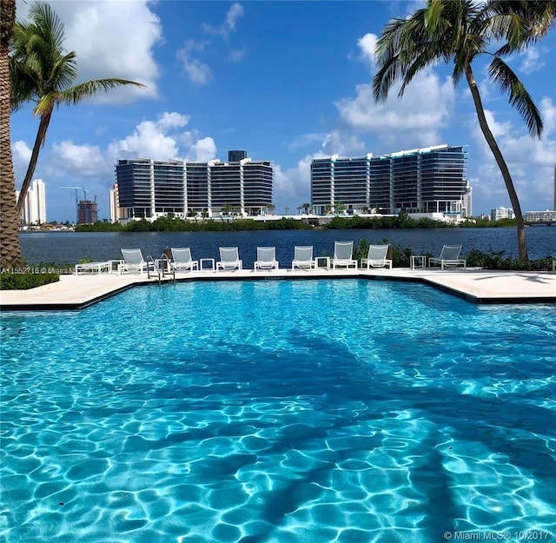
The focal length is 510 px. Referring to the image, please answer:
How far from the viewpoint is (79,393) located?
19.2 feet

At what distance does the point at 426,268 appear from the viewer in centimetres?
1734

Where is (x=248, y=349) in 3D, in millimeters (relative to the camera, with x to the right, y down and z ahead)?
(-438, 1177, 7727)

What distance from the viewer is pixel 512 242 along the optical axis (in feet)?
180

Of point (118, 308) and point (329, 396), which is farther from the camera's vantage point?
point (118, 308)

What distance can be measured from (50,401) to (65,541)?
2735 millimetres

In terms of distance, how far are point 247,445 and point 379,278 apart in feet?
38.1

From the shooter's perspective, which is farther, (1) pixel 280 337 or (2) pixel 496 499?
(1) pixel 280 337

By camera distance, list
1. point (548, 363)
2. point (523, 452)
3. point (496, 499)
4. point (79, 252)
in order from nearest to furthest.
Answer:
point (496, 499) → point (523, 452) → point (548, 363) → point (79, 252)

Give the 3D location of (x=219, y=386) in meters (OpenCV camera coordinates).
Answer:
(-0.70, 1.36, 6.09)

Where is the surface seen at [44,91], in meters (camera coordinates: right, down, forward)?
(-7.95, -6.13, 17.50)

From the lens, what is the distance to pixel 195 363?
7.05m

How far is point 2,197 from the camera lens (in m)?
14.0

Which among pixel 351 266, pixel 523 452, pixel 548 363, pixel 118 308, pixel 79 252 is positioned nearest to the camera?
pixel 523 452

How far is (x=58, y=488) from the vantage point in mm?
3789

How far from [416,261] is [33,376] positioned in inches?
567

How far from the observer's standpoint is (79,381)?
6.27 m

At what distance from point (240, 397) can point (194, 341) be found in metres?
2.76

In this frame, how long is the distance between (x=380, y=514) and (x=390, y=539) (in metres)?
0.27

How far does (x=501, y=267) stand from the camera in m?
16.6

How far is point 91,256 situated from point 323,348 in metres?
43.6

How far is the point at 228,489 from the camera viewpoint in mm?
3777
